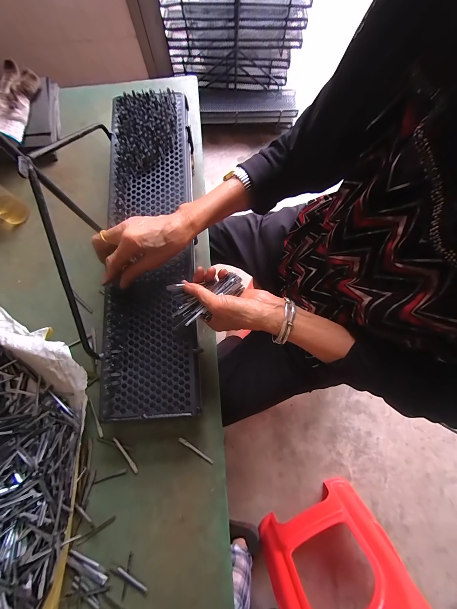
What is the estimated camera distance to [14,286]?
446 millimetres

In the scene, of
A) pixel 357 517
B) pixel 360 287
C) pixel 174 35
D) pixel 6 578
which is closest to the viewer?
pixel 360 287

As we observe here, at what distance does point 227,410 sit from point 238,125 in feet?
4.396

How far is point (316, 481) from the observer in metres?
0.894

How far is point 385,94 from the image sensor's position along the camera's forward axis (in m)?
0.263

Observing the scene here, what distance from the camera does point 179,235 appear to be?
0.311 meters

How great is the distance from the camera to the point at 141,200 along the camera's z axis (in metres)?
0.403

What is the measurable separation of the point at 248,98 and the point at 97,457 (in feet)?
5.221

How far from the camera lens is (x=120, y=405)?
34.0 cm

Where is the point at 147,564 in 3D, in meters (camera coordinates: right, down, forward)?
(-0.122, 0.394, 0.345)

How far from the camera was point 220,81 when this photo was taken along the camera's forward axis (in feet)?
3.846

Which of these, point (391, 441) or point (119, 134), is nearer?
point (119, 134)

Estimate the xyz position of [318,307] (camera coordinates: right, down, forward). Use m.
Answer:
(0.145, 0.005, 0.368)

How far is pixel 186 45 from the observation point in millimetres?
1059

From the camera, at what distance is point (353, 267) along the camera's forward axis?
0.277 meters

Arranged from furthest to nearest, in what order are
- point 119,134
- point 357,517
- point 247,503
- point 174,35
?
1. point 174,35
2. point 247,503
3. point 357,517
4. point 119,134

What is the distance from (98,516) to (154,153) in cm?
61.6

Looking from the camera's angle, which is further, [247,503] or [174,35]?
[174,35]

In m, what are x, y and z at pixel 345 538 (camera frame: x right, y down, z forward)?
(0.444, 0.884, 0.861)

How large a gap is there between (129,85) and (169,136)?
0.287 metres

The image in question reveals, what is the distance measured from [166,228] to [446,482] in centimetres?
134.5

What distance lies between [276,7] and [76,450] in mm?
1588

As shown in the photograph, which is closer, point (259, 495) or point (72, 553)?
point (72, 553)
